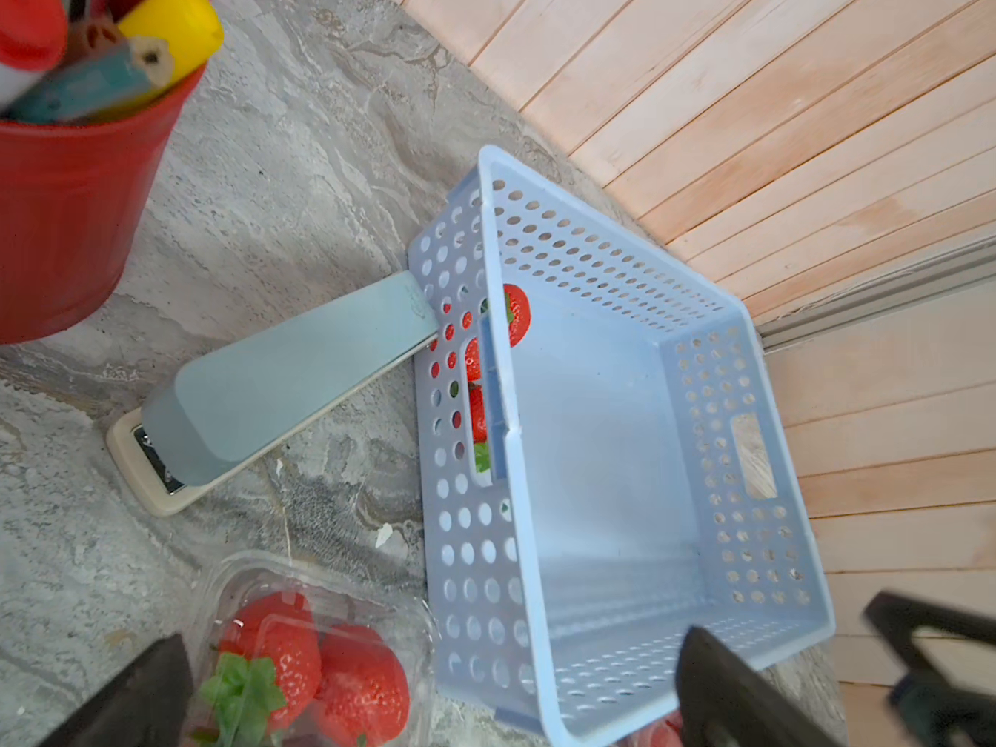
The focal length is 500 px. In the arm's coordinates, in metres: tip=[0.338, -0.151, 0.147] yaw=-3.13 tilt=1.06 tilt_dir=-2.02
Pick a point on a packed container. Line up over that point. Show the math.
Packed container: at (258, 577)
Going straight down, the gripper lands at: (248, 638)
Offset right in the image ~ 0.014 m
Offset up in the image ~ 0.020 m
Image right, in the arm's axes = (cos(yaw), sin(yaw)) = (cos(-3.13), sin(-3.13)) = (-1.000, -0.012)
Image up, in the arm's axes = (-sin(yaw), cos(yaw)) = (0.012, -1.000)
Move = offset right * image right + offset up * image up = 0.014 * (-1.000, -0.012) + 0.020 * (0.012, -1.000) = (-0.014, -0.020) m
Target = tip + move = (0.338, -0.151) + (-0.014, -0.020) = (0.324, -0.171) m
Length of the move = sqrt((-0.014)**2 + (-0.020)**2) = 0.024 m
Lined up already (within 0.02 m)? 0.024 >= 0.02, so no
